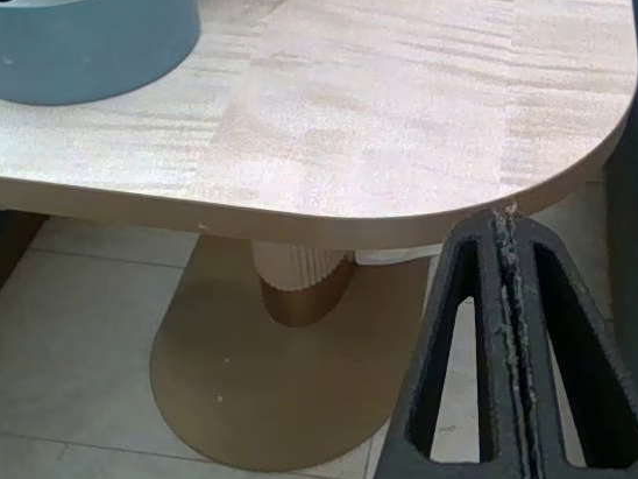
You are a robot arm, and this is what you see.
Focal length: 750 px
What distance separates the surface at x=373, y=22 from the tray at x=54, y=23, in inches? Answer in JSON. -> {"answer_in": 6.1}
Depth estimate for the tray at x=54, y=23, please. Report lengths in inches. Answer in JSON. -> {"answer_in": 13.1}
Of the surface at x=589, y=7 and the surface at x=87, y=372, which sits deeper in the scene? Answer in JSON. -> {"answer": "surface at x=87, y=372"}
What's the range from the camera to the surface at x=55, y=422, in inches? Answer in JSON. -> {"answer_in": 43.2}
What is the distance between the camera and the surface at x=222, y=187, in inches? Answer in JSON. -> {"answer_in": 12.4}
